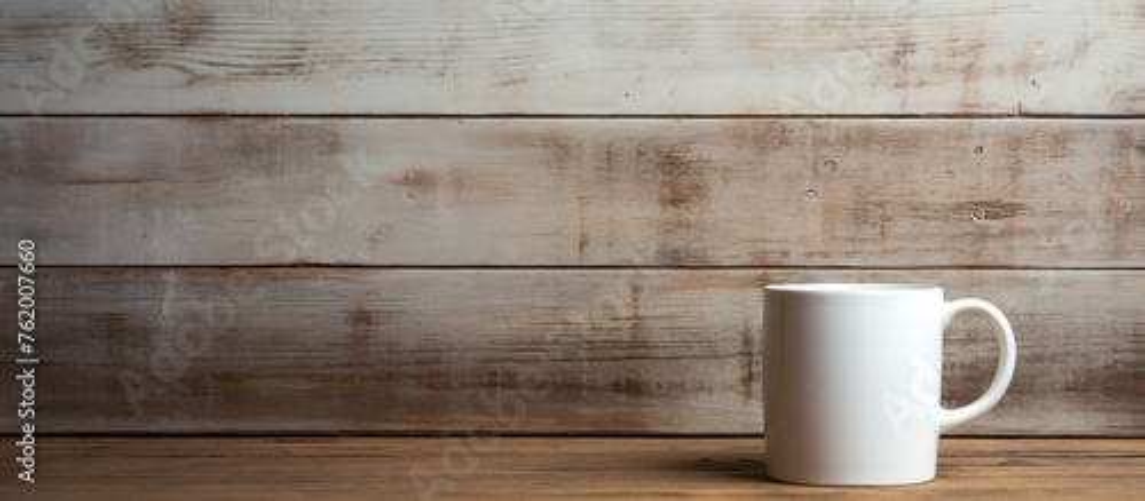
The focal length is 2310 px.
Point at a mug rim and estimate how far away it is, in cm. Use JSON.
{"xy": [853, 287], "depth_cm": 110.7}
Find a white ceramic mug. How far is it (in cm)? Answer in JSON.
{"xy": [864, 380], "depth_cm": 106.0}
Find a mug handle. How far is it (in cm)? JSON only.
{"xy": [999, 371], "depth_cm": 109.5}
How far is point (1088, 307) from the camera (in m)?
1.266
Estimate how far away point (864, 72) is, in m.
1.260
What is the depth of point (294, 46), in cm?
126.6
